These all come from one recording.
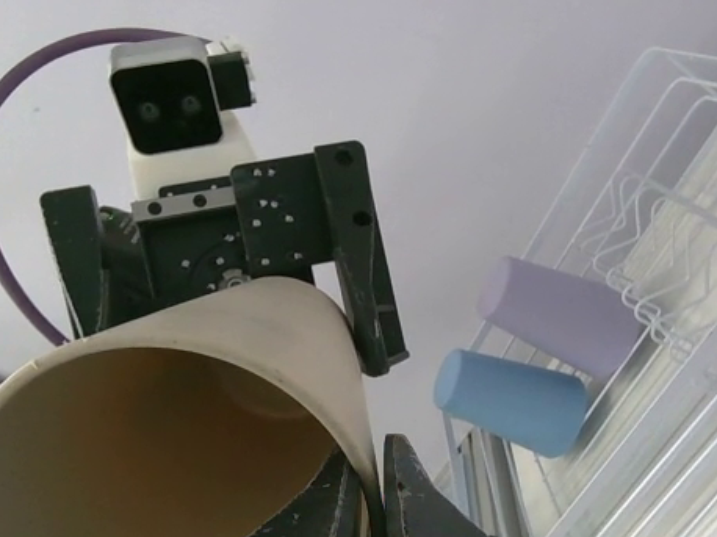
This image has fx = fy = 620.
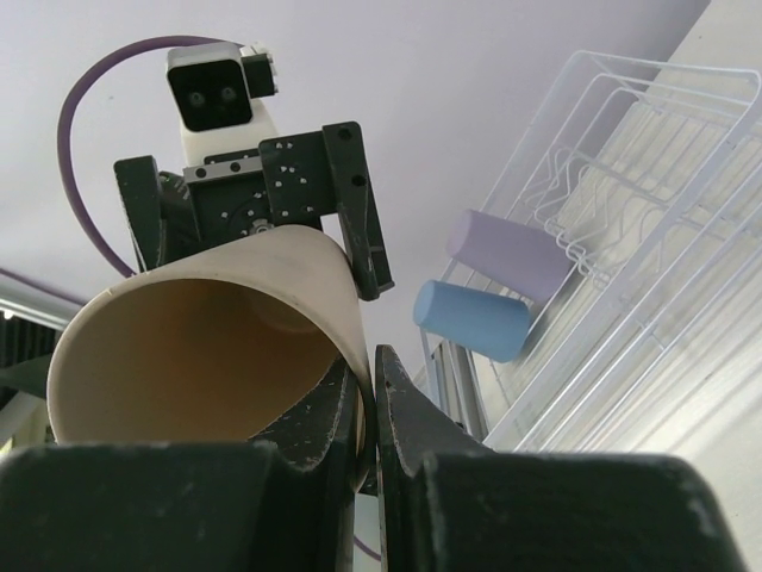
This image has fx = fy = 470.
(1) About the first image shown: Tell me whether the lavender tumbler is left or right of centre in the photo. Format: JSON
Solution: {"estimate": "right"}
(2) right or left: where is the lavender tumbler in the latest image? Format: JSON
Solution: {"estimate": "right"}
